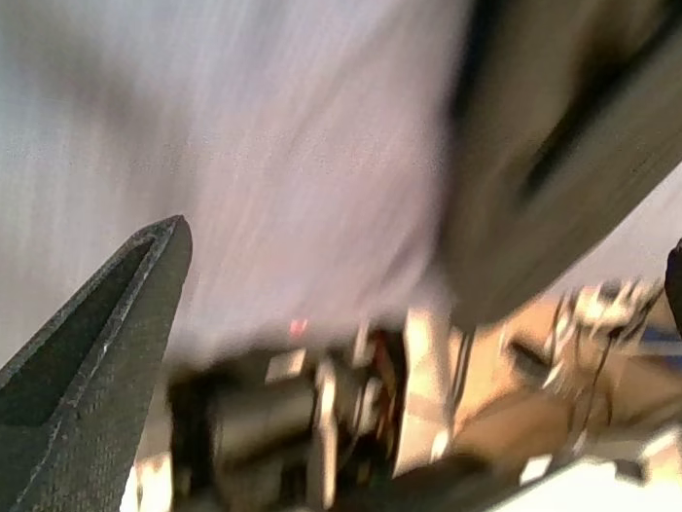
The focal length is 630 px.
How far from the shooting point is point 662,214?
34.3cm

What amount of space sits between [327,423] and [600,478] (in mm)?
330

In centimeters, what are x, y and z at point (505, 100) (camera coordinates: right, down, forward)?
(5.7, -5.4, 21.6)

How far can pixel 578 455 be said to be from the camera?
1.427ft

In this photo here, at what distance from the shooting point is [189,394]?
0.592 metres

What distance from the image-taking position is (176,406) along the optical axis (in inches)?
23.19

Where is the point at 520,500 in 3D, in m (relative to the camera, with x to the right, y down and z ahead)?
(0.114, 0.155, 0.391)

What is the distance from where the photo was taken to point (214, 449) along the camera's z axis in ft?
1.994

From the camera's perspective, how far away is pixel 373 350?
71.1 centimetres

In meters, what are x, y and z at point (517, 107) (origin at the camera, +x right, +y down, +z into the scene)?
(0.062, -0.053, 0.221)

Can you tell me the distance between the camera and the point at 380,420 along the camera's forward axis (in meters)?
0.720

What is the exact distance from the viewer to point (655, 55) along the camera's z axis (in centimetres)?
24.4

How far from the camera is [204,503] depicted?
619mm
